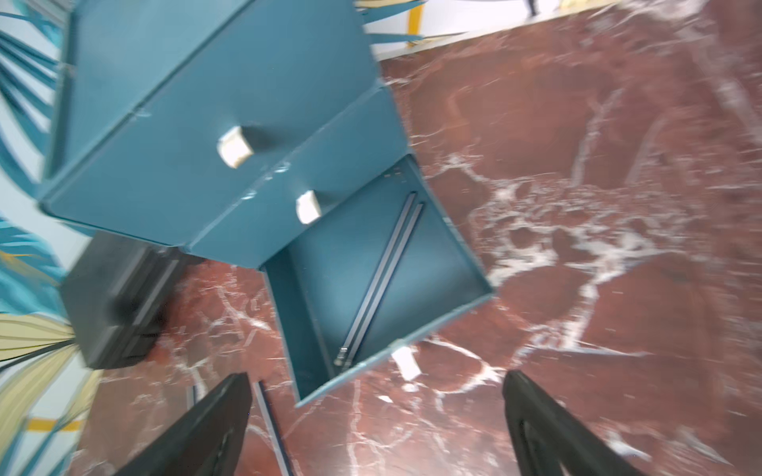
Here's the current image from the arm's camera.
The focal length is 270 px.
How far must the arm move sideways so the gripper is aligned with the teal drawer seen at (321, 271)? Give it in inches. Just the number. Count right as positive.
-2.6
what depth is the teal drawer seen at (321, 271) at
Give it in inches. Just the number.
12.6
